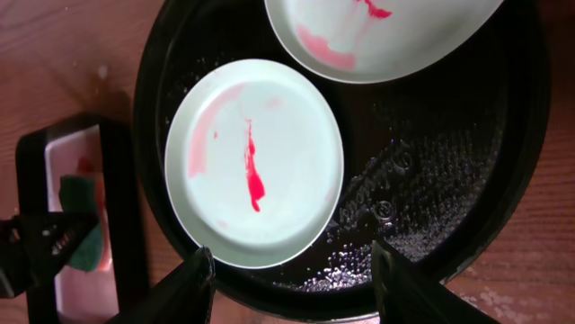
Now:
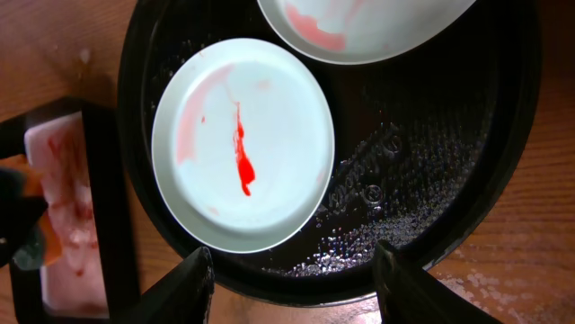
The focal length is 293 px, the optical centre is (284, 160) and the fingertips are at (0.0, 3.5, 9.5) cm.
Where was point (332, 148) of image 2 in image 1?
[341, 167]
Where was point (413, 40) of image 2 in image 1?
[424, 60]
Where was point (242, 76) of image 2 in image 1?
[253, 95]
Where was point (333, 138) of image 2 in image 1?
[342, 156]
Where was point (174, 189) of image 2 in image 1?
[185, 202]
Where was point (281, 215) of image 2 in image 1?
[291, 231]
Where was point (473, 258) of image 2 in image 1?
[486, 276]
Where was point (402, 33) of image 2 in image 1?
[412, 53]
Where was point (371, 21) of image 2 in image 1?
[381, 40]
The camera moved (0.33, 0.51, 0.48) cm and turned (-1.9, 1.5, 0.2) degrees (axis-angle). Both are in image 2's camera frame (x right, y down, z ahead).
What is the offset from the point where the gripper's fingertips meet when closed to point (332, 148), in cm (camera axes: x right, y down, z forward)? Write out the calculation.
In image 1: (341, 167)
Lens distortion: small
With the camera's turn undone = (341, 167) rotated by (1.9, -1.5, -0.2) degrees = (333, 157)
Shift in y = 157 - 148 = 9 px, too small to triangulate
Depth ≈ 22.9 cm
Right of the camera = (x - centre x) × depth / focal length = (332 - 284) × 22.9 / 293 = 3.8 cm
Down from the camera = (y - centre y) × depth / focal length = (148 - 160) × 22.9 / 293 = -0.9 cm
Offset = (right, down, depth) - fingertips = (3.8, -0.9, 22.9) - (0.0, 3.5, 9.5) = (3.8, -4.4, 13.4) cm
If I closed now, would that point be between the fingertips? no
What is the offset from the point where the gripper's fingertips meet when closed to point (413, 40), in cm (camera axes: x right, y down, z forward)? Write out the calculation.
In image 1: (424, 60)
Lens distortion: small
With the camera's turn undone = (424, 60) rotated by (1.9, -1.5, -0.2) degrees = (416, 50)
Shift in y = 50 - 40 = 10 px
Pixels from centre = 50 - 160 = -110 px
Depth = (focal length × move down - pixels from centre × move ahead) / shift = (293 × 0.51 - (-110) × 0.48) / 10 = (149.43 - (-52.8)) / 10 = 202.23 / 10 = 20.2 cm
Right of the camera = (x - centre x) × depth / focal length = (413 - 284) × 20.2 / 293 = 8.9 cm
Down from the camera = (y - centre y) × depth / focal length = (40 - 160) × 20.2 / 293 = -8.3 cm
Offset = (right, down, depth) - fingertips = (8.9, -8.3, 20.2) - (0.0, 3.5, 9.5) = (8.9, -11.8, 10.7) cm
If I closed now, would that point be between the fingertips? no
